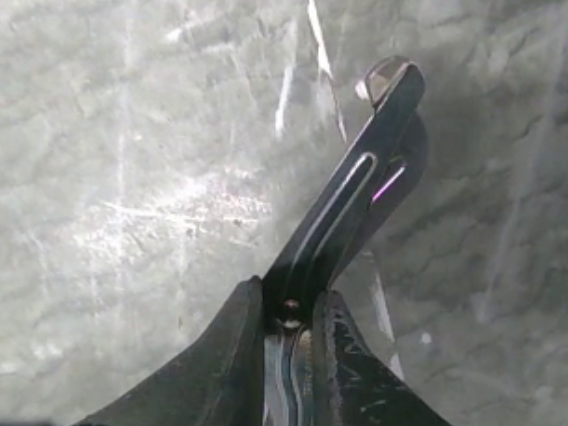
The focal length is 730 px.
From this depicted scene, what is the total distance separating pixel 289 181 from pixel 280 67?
0.025 metres

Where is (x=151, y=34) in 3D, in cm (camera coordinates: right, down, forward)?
(-2.7, -3.7, 15.4)

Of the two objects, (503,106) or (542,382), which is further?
(542,382)

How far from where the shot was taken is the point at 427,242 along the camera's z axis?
0.162 meters

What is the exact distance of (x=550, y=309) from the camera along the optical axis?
163mm

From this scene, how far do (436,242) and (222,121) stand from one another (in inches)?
2.13

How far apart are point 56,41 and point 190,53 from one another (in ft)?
0.095

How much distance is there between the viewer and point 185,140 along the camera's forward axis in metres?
0.161

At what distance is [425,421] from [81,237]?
113 millimetres

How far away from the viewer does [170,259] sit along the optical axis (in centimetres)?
17.2

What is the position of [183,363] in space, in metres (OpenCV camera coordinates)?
(-0.014, 0.021, 0.101)

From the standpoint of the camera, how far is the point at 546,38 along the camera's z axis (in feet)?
0.469

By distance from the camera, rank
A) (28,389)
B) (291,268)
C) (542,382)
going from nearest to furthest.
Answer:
(291,268), (542,382), (28,389)

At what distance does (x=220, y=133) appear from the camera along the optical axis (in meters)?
0.160

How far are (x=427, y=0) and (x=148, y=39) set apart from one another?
58mm

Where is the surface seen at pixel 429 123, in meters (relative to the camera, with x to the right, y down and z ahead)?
(0.031, -0.019, 0.152)

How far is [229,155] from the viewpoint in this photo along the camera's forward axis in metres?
0.161

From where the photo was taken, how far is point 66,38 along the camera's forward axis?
157mm

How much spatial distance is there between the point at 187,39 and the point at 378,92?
0.136ft

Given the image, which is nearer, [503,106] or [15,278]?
[503,106]

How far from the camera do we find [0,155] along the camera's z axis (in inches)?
6.66

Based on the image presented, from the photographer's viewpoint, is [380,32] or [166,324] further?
[166,324]

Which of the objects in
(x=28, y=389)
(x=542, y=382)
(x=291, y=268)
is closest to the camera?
(x=291, y=268)
